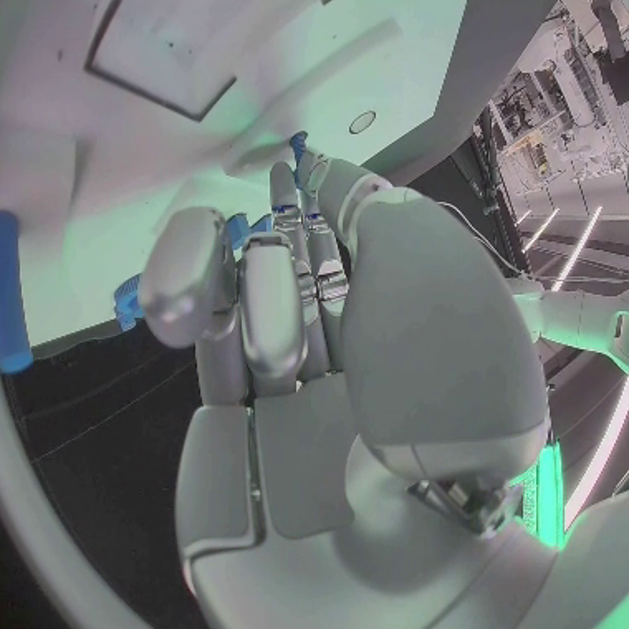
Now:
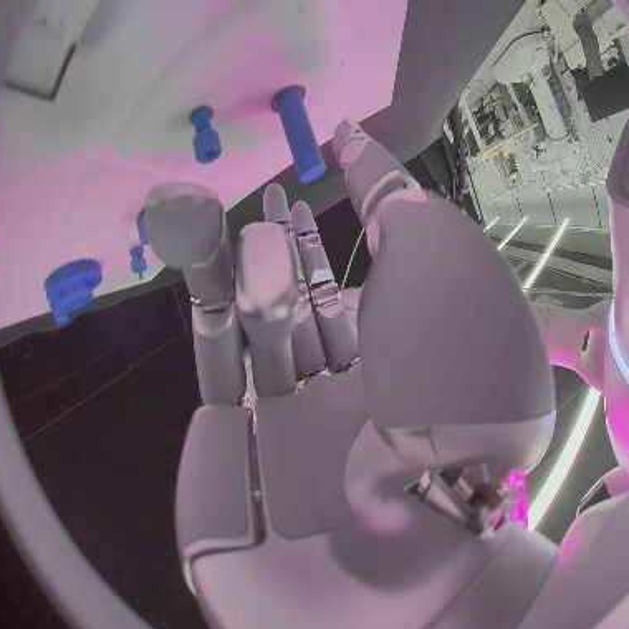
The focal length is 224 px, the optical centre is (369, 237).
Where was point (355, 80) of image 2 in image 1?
[411, 101]
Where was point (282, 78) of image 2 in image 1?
[362, 107]
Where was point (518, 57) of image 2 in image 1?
[540, 44]
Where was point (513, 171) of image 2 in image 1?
[542, 162]
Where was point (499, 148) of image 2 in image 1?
[526, 139]
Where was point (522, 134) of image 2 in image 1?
[549, 124]
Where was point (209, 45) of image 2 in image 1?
[319, 85]
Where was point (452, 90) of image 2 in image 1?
[485, 96]
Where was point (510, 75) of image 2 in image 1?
[533, 63]
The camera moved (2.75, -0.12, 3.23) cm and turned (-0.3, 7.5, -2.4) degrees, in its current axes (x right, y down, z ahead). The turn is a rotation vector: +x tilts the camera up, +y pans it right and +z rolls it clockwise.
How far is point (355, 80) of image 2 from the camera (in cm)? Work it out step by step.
In image 1: (411, 101)
Lens distortion: too large to triangulate
Depth ≈ 15.0 cm
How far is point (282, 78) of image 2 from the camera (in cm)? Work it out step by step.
In image 1: (362, 107)
Lens distortion: too large to triangulate
Depth ≈ 10.6 cm
